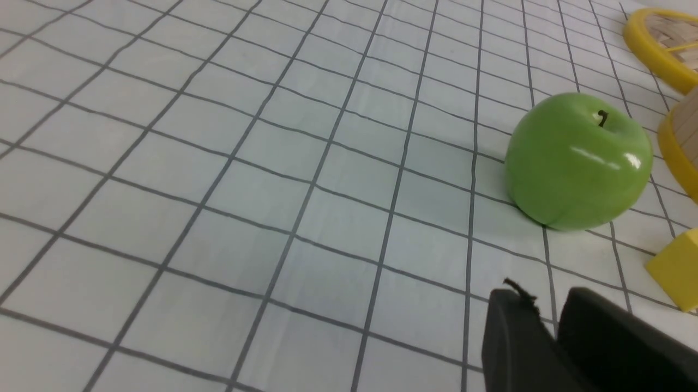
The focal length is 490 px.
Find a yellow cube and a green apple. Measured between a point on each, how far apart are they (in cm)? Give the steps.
Yellow cube: at (672, 267), depth ≈ 28.6 cm
Green apple: at (578, 162), depth ≈ 26.1 cm
Offset in the image plane ≈ 8.9 cm
Depth offset = 28.6 - 26.1 = 2.5 cm
Straight-line distance = √(offset in the image plane² + depth offset²) = √(8.9² + 2.5²) = 9.2 cm
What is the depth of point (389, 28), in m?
0.424
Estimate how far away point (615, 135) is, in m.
0.264
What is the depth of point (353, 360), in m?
0.212
